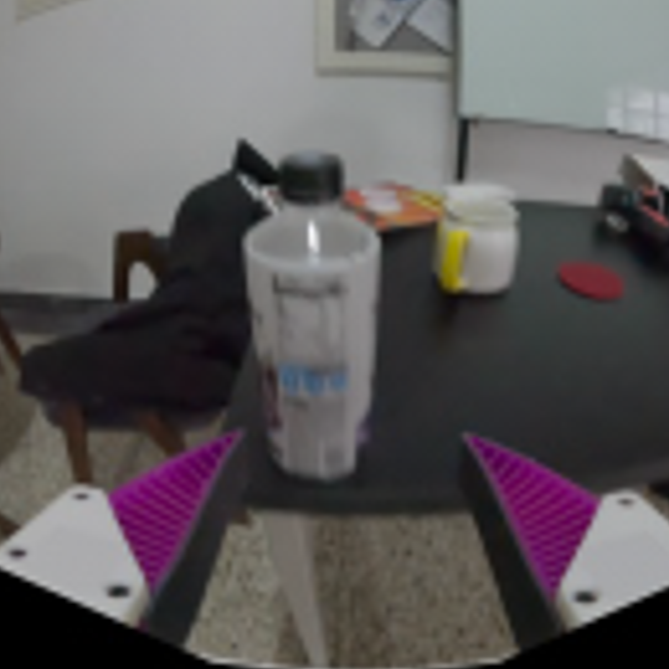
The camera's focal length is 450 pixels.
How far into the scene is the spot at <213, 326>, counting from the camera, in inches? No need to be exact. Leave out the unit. 28
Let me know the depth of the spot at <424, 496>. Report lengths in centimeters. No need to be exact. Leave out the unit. 26
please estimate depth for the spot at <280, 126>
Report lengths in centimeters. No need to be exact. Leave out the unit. 136
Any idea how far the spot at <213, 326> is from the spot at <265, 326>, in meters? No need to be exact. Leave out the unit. 0.51
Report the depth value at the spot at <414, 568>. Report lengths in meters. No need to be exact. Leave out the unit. 0.97
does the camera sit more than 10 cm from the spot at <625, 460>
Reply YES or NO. YES.
